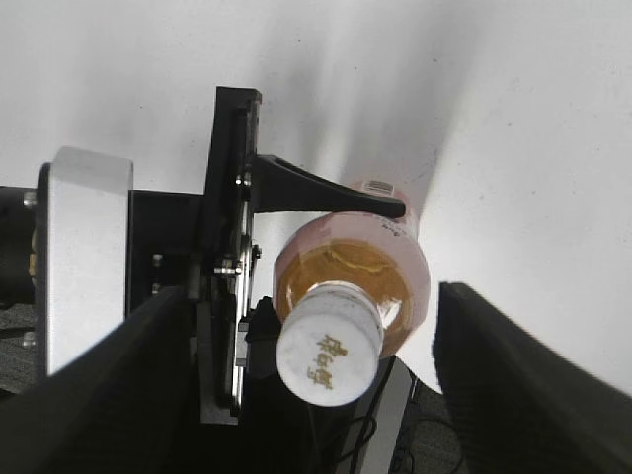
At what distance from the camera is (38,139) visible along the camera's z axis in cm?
38.9

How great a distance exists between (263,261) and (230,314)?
0.455ft

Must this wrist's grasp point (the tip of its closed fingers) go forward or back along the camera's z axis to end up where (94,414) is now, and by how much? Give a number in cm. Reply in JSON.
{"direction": "back", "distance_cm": 4.9}

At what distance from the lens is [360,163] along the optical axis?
0.34 meters

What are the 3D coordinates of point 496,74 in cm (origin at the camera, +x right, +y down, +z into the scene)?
(11.6, -9.4, 31.9)

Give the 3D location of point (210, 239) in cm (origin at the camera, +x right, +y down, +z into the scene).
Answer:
(-4.5, 0.9, 20.2)

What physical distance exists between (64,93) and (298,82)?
0.609 feet

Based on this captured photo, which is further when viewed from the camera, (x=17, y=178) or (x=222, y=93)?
(x=17, y=178)

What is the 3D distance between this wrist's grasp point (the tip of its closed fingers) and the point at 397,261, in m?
0.06

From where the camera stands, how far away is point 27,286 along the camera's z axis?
201 millimetres

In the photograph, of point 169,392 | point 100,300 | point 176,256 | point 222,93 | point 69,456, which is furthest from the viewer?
point 222,93

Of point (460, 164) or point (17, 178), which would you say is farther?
point (17, 178)

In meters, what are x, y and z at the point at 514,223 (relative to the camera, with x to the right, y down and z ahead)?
(0.133, 0.003, 0.331)

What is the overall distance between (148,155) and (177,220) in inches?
7.70

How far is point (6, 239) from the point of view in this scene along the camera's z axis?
0.20 m

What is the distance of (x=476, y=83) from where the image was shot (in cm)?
32.2

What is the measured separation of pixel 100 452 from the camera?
0.241 ft

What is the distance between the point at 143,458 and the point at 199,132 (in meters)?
0.30

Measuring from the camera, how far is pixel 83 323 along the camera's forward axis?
0.470 ft

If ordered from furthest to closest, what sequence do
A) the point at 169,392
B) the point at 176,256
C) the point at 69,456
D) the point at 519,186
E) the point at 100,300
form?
the point at 519,186 → the point at 176,256 → the point at 100,300 → the point at 169,392 → the point at 69,456

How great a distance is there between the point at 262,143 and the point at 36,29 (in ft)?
0.65

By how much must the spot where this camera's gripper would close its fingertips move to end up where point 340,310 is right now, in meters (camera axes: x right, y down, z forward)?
(0.007, 0.000, 0.012)

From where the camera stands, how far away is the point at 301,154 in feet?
1.15

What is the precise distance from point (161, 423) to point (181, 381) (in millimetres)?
12

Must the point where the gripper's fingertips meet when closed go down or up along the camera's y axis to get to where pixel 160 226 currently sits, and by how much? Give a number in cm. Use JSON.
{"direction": "up", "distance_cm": 2.2}

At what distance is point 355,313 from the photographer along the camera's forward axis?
133mm
